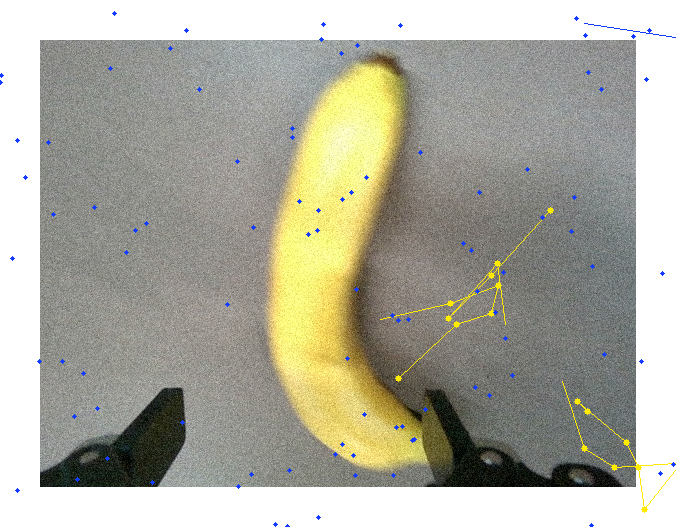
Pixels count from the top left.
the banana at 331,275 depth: 17 centimetres
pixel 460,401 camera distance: 21 centimetres
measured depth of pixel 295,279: 17 centimetres
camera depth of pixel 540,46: 16 centimetres
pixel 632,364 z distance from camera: 18 centimetres
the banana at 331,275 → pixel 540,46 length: 12 centimetres
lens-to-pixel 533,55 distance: 16 centimetres
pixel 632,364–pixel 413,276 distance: 10 centimetres
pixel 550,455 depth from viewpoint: 20 centimetres
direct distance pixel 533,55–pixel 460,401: 16 centimetres
